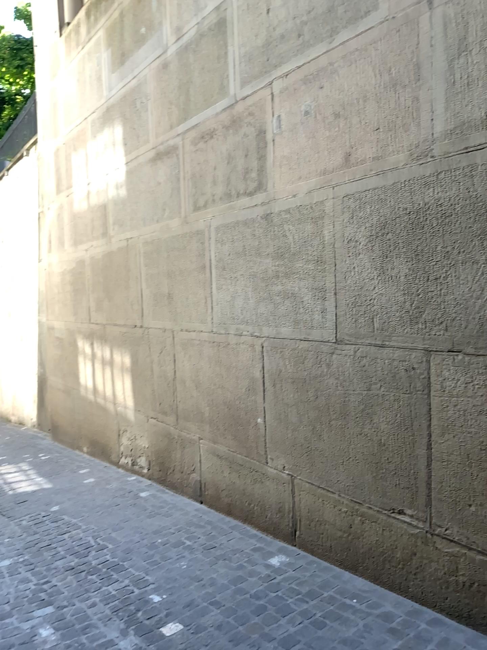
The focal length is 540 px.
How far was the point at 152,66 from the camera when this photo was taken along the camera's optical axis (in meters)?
4.97

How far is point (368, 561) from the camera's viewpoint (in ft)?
9.94

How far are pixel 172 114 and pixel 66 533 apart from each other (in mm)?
3549

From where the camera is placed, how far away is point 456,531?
99.9 inches

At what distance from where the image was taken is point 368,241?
2.89m

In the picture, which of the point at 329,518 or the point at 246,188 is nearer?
the point at 329,518

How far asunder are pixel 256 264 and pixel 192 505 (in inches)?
85.4

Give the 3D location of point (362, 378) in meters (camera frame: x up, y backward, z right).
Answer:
(-0.31, -2.99, 0.65)

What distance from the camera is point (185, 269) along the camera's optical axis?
4559 millimetres

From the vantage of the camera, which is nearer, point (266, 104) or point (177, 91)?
point (266, 104)

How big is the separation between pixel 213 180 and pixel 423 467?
8.45 feet

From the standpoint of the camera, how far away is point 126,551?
12.4ft

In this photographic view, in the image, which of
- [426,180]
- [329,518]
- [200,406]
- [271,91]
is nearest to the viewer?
[426,180]

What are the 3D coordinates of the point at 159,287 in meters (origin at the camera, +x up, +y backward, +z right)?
(0.33, -4.98, -0.78)

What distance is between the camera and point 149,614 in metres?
2.94

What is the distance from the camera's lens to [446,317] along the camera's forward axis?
2.52 meters

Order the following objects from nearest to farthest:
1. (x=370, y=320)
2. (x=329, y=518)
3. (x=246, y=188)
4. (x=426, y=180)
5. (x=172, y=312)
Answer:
1. (x=426, y=180)
2. (x=370, y=320)
3. (x=329, y=518)
4. (x=246, y=188)
5. (x=172, y=312)

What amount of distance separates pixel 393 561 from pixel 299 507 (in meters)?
0.77

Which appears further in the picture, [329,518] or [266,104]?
[266,104]

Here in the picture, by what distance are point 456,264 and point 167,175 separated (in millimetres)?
3017

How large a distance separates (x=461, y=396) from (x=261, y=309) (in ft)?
5.14

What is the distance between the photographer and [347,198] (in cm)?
299

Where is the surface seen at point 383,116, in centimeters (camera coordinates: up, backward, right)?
(105, -276, 71)
